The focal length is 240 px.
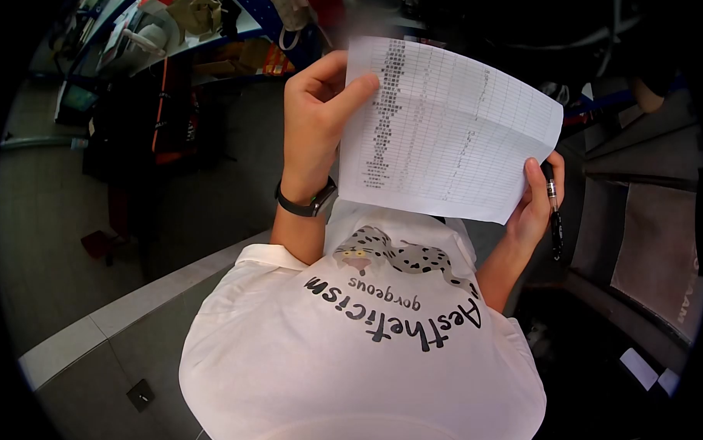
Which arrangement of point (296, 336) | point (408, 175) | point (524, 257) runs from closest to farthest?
1. point (296, 336)
2. point (408, 175)
3. point (524, 257)

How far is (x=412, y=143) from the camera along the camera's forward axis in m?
0.20

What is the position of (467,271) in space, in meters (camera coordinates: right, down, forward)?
(0.157, 0.070, 0.288)

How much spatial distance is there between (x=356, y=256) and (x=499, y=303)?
9.89 inches

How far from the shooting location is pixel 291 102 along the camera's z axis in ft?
0.53

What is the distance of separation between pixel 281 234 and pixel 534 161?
0.994 ft

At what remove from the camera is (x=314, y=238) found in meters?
0.30

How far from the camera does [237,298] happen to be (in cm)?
21.4

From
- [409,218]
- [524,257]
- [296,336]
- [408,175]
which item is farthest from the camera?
[409,218]

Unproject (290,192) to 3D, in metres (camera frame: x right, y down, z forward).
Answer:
(-0.058, -0.026, 0.221)

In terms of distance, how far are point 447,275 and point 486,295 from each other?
0.11m

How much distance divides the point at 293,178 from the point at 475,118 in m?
0.17

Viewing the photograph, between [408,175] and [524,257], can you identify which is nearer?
[408,175]

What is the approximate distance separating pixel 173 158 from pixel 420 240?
1.48 m

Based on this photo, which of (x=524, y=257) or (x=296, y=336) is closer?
(x=296, y=336)

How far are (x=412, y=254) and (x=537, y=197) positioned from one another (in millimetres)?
185

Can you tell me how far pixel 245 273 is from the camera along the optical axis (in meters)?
0.25

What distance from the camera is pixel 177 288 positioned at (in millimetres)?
563

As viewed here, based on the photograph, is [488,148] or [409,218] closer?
[488,148]

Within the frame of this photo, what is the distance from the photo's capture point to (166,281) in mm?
610

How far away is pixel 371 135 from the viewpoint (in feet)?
0.65

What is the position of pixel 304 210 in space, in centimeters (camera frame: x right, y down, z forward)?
(-4.8, -1.0, 23.6)

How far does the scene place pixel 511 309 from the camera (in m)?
1.38
